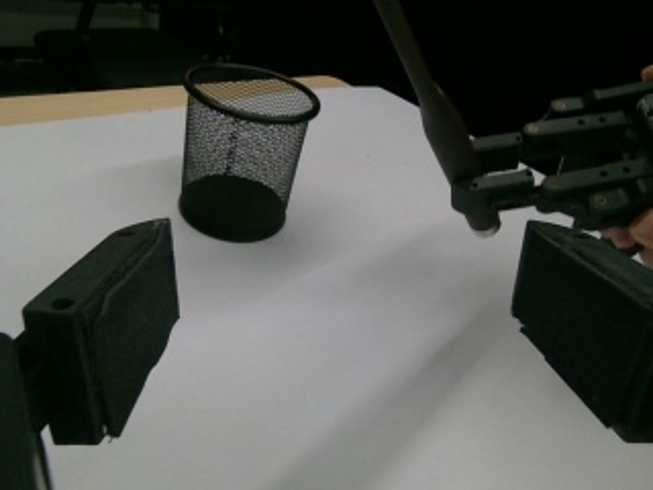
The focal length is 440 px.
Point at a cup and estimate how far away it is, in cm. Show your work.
Location: (235, 205)
Edges: (246, 242), (252, 68)
Span in pixels = √((252 − 246)² + (242 − 68)²) = 174 px
Actual span ≈ 12.8 cm
Distance from the camera = focal length × actual span / span in pixels = 440 × 12.8 / 174 = 32.4 cm
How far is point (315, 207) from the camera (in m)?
0.385
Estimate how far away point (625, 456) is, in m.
0.258
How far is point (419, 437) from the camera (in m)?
0.234
